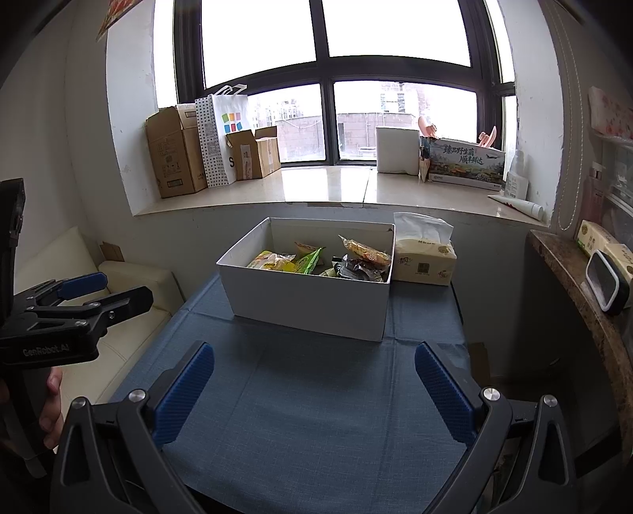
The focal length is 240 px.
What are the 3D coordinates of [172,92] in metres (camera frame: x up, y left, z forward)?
(0.959, 0.737, 0.852)

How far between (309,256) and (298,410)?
293 mm

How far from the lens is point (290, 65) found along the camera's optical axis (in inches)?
31.46

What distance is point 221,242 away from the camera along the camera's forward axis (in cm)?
74.5

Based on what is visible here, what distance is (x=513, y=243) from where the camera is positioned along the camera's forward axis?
1.590 ft

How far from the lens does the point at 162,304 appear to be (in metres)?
0.895

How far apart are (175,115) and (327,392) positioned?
103.4cm

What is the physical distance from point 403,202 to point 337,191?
0.646 feet

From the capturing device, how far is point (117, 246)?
960 mm

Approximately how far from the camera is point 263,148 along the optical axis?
2.931ft

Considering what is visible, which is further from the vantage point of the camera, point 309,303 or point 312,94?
point 312,94

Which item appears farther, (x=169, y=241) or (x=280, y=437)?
(x=169, y=241)

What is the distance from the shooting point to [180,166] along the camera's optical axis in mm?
823

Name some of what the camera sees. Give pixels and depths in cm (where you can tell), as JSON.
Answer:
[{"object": "window sill", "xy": [328, 186]}, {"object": "tissue pack", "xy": [425, 263], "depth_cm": 46.0}]

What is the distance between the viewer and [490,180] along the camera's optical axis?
65.8 cm

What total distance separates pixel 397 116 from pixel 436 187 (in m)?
0.470

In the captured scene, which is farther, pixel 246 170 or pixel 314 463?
pixel 246 170

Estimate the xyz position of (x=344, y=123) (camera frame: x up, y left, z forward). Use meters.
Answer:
(0.682, -0.149, 0.949)
